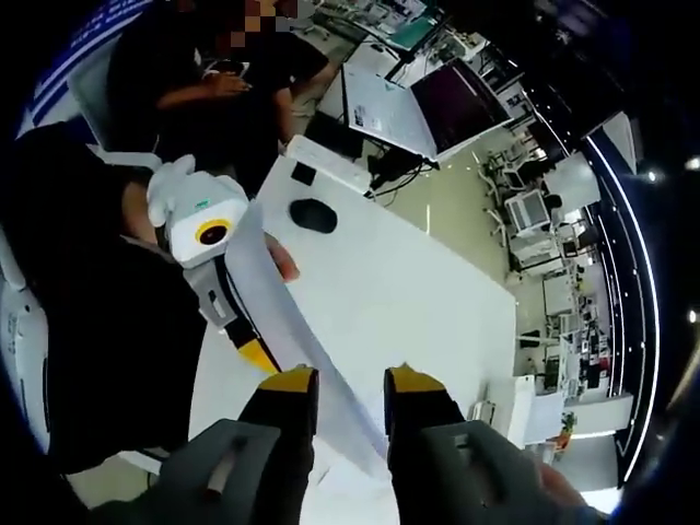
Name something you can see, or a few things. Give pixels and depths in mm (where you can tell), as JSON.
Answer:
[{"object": "monitor", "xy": [459, 104], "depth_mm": 451}, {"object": "black mouse", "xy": [313, 216], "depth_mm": 451}, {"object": "bench", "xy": [394, 295], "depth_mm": 526}, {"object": "seated person", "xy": [208, 77]}]

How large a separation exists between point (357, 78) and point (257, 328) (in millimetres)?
682

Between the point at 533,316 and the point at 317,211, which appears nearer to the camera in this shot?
the point at 317,211

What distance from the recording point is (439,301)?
60.8 centimetres

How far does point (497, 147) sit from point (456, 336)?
5.674 metres

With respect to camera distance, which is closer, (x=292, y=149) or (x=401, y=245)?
(x=292, y=149)

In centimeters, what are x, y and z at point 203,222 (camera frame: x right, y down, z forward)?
(-10.1, -3.0, 13.4)

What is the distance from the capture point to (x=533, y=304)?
3.301m

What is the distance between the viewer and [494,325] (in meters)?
0.766

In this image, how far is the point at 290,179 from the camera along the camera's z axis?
0.465m

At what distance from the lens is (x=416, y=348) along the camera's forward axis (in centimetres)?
52.2

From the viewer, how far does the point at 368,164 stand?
1723 millimetres

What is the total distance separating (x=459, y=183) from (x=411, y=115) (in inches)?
100.56

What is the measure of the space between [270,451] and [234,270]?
0.147m

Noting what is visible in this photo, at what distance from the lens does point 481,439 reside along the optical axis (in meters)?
0.047

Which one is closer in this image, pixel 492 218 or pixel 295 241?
pixel 295 241

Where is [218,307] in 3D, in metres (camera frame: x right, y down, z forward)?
(-0.119, 0.038, 0.180)

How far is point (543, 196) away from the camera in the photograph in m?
2.022
